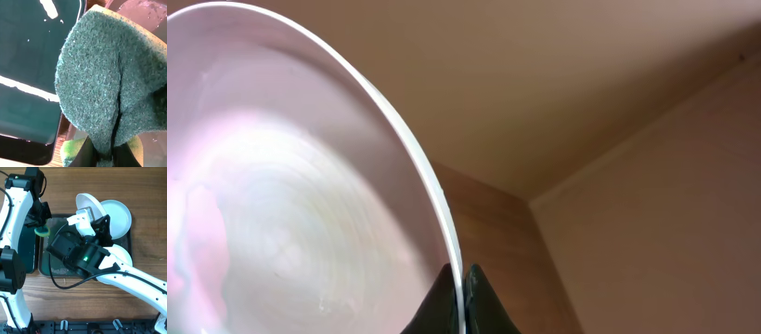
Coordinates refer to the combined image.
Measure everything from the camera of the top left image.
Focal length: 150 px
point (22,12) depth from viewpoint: 19.7 cm
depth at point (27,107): 25.6 cm
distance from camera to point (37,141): 28.2 cm
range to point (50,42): 20.7 cm
